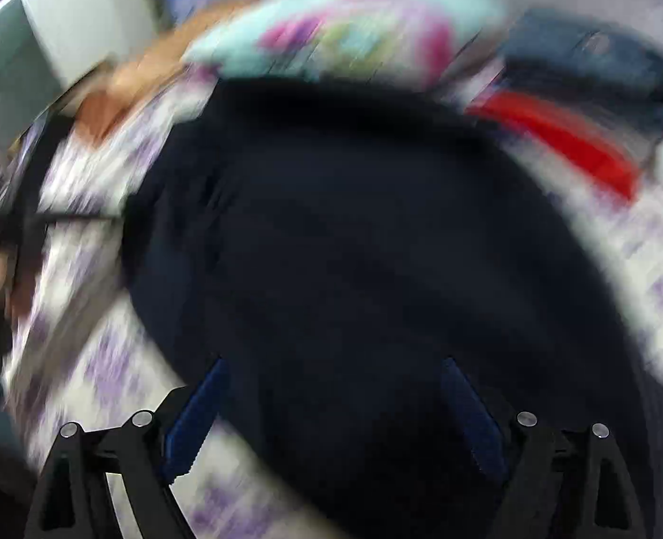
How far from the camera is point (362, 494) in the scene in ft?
0.413

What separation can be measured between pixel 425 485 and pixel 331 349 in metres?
0.097

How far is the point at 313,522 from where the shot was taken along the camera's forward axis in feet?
0.407

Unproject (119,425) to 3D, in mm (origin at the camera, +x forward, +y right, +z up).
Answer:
(157, -164, -118)

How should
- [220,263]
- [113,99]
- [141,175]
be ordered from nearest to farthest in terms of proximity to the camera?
[220,263] → [141,175] → [113,99]

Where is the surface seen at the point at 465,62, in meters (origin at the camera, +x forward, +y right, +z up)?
(0.312, 0.191, 0.301)

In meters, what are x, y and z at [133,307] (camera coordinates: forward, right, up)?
(0.212, -0.173, -0.031)

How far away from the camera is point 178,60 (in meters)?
0.458

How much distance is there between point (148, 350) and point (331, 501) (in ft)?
0.558

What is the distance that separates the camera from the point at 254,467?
147 millimetres

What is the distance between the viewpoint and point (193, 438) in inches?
2.83

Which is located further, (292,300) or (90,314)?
(90,314)

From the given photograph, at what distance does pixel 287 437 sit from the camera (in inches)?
5.64

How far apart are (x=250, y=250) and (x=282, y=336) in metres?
0.066

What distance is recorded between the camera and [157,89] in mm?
449

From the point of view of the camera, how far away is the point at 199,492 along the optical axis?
139mm

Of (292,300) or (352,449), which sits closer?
(352,449)

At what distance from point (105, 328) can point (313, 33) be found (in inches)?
13.72

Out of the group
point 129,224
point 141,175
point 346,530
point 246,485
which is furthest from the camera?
point 141,175

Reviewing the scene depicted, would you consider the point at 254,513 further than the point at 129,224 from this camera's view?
No

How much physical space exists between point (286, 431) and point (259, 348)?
51 mm

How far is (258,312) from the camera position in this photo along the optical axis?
17.9 centimetres

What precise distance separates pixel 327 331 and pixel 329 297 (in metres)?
0.021
